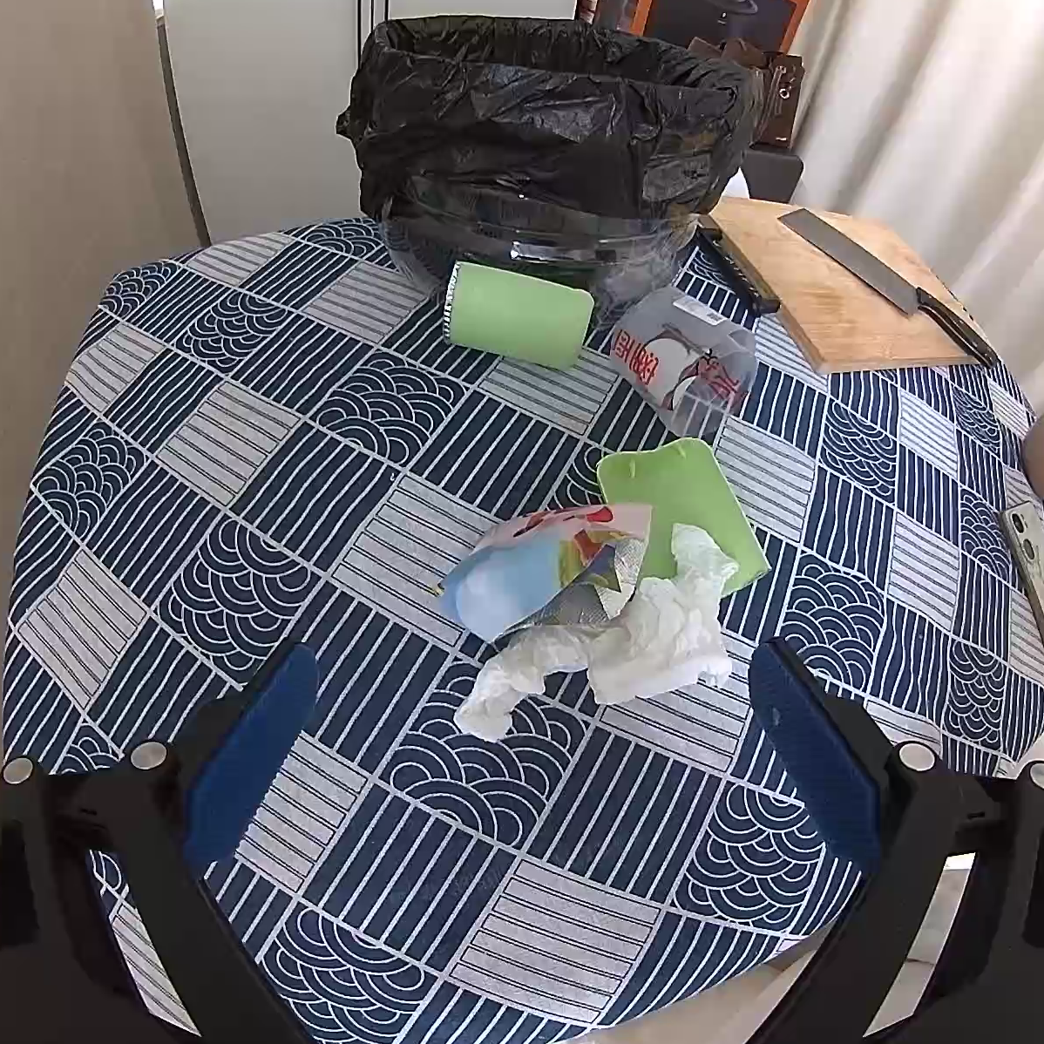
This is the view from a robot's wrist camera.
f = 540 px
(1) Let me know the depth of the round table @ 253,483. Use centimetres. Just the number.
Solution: 27.9
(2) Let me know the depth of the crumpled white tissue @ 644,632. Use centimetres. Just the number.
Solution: 20.8
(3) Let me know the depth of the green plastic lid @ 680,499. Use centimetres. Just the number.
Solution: 27.4
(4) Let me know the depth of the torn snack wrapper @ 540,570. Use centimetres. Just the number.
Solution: 20.2
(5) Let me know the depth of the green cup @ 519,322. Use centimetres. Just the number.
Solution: 29.9
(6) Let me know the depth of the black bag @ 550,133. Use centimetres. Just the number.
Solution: 20.7
